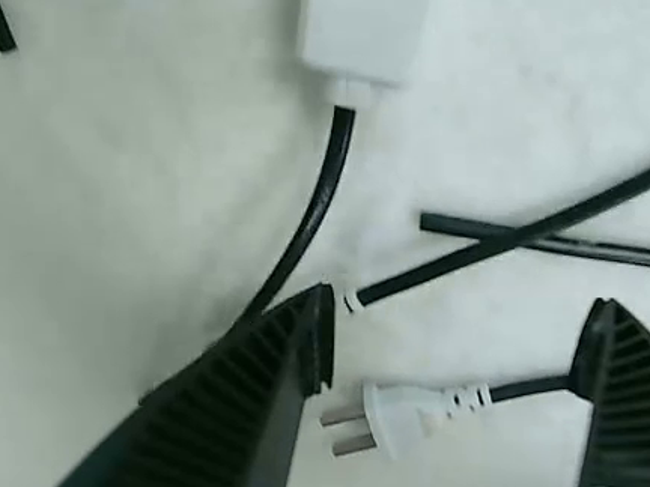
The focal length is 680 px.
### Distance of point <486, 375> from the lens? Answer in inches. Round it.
9 inches

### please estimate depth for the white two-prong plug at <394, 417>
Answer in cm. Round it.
22 centimeters

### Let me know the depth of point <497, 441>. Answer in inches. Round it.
9 inches

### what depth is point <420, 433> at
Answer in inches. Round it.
9 inches

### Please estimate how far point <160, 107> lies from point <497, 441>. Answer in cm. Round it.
15 centimeters

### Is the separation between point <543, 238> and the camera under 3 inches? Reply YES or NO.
NO

